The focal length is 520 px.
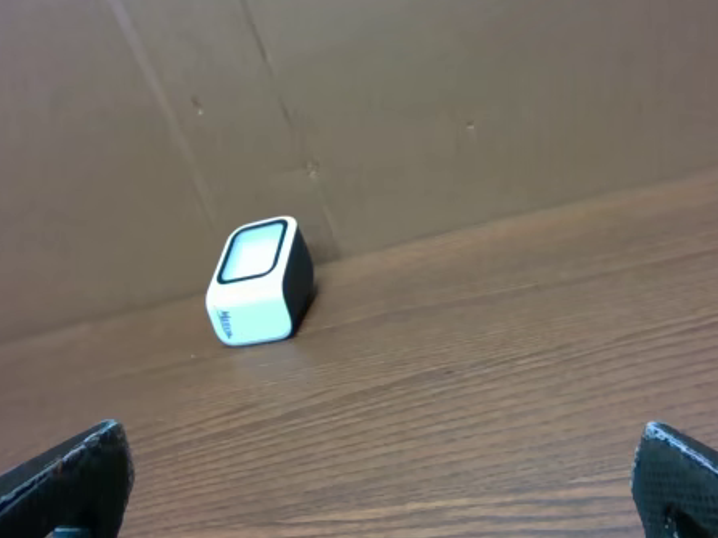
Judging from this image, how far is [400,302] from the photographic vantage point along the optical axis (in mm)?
521

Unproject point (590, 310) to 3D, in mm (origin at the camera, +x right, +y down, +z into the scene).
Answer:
(185, 33, 410)

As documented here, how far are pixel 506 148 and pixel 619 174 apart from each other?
129 millimetres

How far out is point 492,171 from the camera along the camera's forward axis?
58.8cm

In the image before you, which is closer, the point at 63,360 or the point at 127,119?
the point at 127,119

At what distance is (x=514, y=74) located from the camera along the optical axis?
538 mm

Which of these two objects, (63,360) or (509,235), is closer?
(509,235)

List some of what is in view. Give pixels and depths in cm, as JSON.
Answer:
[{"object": "brown cardboard wall", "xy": [513, 101], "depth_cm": 55.1}]

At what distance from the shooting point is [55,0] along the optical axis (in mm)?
580

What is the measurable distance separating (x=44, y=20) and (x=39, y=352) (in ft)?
1.41

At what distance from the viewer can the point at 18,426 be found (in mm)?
563

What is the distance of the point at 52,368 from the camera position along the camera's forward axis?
0.67 metres

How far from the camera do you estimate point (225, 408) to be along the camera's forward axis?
18.18 inches

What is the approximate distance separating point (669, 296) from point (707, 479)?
373 millimetres

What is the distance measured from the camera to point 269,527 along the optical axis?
1.087ft

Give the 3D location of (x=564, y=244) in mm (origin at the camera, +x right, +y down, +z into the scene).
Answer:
(206, -24, 512)

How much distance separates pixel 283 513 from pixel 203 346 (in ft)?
0.93

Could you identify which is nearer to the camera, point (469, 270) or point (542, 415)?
point (542, 415)
